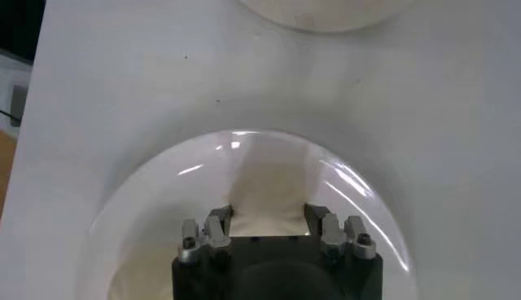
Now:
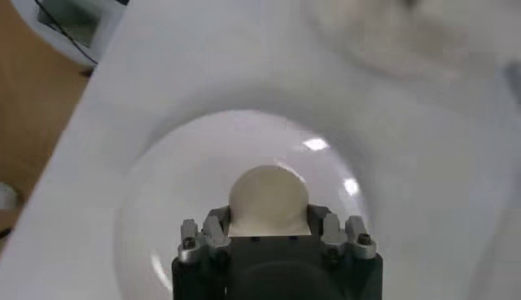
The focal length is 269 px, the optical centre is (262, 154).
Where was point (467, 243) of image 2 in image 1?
out of view
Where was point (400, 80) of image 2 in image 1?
[371, 39]
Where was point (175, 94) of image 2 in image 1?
[112, 149]
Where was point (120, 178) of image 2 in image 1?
[76, 269]
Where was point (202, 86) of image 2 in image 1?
[140, 129]
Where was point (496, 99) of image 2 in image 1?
[500, 17]
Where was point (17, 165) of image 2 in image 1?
hidden
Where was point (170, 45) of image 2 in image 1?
[91, 96]
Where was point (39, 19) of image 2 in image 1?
[13, 123]
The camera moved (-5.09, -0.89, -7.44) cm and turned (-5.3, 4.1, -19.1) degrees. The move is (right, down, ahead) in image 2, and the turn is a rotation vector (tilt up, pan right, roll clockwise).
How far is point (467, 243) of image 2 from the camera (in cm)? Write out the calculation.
Same point in image 1: out of view, so can't triangulate
Estimated depth ≈ 38.5 cm
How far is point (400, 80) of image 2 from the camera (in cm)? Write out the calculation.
Same point in image 1: (371, 39)
Lens distortion: small
Without the rotation = (371, 39) rotated by (5.3, -4.1, 19.1) degrees = (389, 53)
Parallax in y = 53 − 80 = -27 px
Pixels from centre = 53 − 154 = -101 px
Depth = (focal length × move down − pixels from centre × move ahead) / parallax = (269 × (-0.89) − (-101) × (-7.44)) / (-27) = (-239.41 − 751.44) / (-27) = -990.85 / (-27) = 36.7 cm
